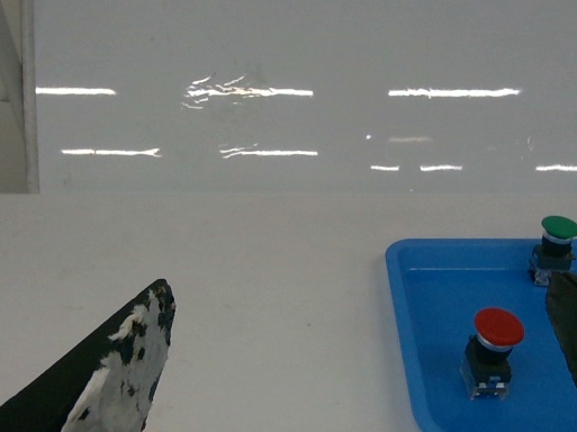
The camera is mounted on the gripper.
### Test item: indicate whether the red button at (501, 329) is located left or right of the gripper.
Right

### Along the approach direction, how far is the red button at (501, 329) past the fingertips?
About 17.6 centimetres

### In the image seen by the wrist camera, must the arm shift upward or downward to aim at the red button at (501, 329)?
Down

